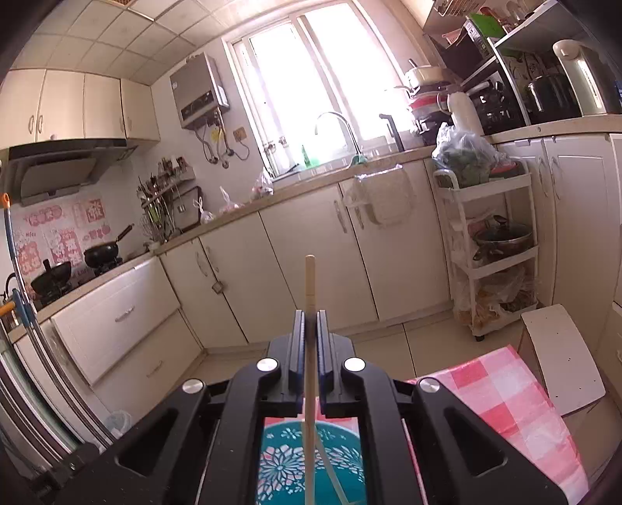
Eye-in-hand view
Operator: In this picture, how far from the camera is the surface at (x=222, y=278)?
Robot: 117 centimetres
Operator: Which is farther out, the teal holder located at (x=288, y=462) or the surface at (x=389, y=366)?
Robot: the surface at (x=389, y=366)
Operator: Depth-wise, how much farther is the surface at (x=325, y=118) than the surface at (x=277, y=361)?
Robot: 130 centimetres
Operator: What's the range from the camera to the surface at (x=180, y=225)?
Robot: 153 centimetres
